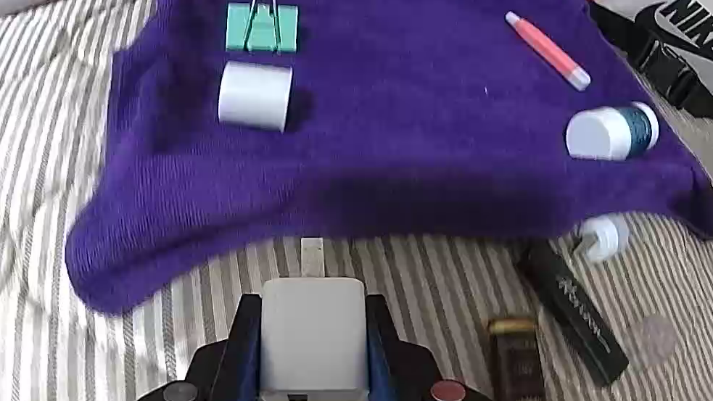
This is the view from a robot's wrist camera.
How about the white tape roll near 255,91, does it exceed 2.7 inches across? Return a boolean.
False
Which is nearest the camera out of the green binder clip and the white tape roll near 255,91?
The white tape roll.
Estimate depth: the purple towel. A rough figure will do.
~9 inches.
distance from the purple towel near 425,121 to the green binder clip near 255,26? A rough figure will do.
~4 inches.
